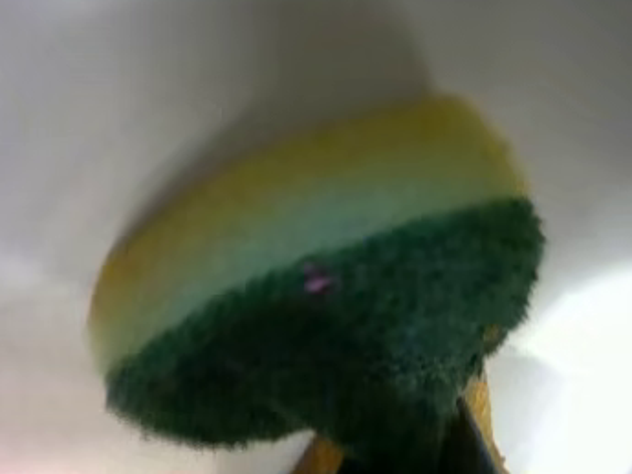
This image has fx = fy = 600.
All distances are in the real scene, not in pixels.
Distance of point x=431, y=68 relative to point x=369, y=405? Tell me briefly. Close to 1.9 inches.
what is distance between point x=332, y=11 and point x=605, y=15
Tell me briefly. Close to 1.6 inches.
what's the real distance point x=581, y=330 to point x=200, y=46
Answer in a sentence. It comes to 3.2 inches.
